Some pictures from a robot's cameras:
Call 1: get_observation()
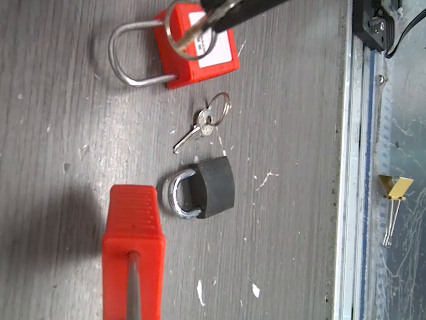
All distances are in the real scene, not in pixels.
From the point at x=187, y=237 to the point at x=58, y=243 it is 8.5 centimetres.
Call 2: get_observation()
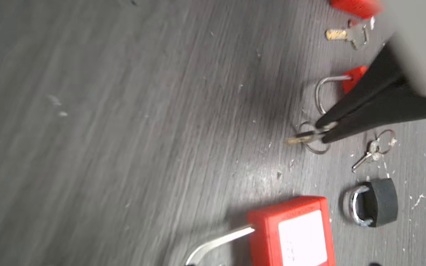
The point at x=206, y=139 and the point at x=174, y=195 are 3.1 centimetres apart.
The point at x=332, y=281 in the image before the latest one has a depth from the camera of 34.9 centimetres.
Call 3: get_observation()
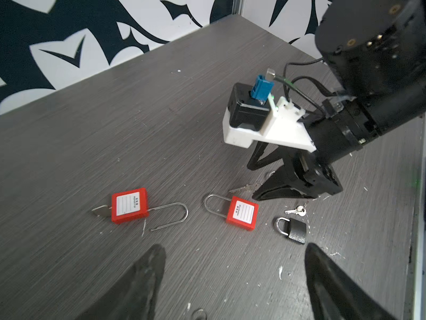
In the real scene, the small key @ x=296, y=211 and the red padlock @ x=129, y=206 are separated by 27.5 centimetres, point to point.
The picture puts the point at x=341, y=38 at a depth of 10.6 centimetres.
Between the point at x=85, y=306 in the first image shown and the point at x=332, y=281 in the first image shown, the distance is 27.3 centimetres.
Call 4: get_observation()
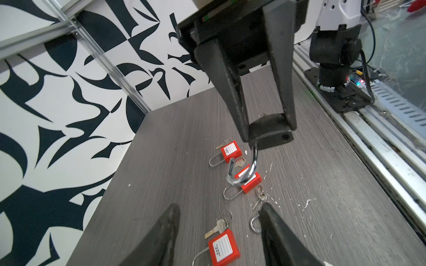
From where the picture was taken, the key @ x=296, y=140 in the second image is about 17.0 centimetres away.
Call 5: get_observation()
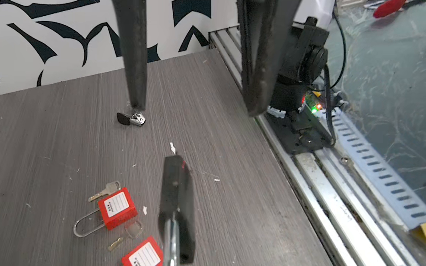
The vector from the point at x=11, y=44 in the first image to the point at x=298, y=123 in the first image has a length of 24.2 centimetres.
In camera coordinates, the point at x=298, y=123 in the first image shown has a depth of 30.6 centimetres.
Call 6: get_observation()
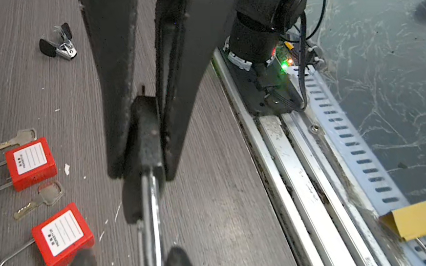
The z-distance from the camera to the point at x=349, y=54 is 54.0 centimetres.
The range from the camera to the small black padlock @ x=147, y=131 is 10.1 centimetres.
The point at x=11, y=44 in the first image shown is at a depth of 12.0 centimetres.
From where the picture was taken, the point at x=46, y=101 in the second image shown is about 13.1 centimetres away.
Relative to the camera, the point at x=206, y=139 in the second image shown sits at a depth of 15.4 centimetres.
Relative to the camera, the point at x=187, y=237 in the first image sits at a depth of 19.7 centimetres.
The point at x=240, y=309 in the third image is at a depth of 24.4 centimetres.
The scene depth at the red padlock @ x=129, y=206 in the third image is 28.0 centimetres.
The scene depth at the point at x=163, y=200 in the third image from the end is 39.2 centimetres.
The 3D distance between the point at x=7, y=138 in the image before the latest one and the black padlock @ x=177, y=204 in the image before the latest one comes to 53.6 centimetres.
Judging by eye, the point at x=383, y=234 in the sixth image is 38.5 centimetres from the camera.
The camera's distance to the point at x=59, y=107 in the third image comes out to 38.6 centimetres.
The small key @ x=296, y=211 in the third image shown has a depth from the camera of 30.9 centimetres.
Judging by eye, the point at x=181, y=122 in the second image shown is 15.0 centimetres from the camera.
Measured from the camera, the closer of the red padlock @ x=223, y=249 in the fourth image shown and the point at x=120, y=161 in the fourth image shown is the red padlock @ x=223, y=249 in the fourth image shown.
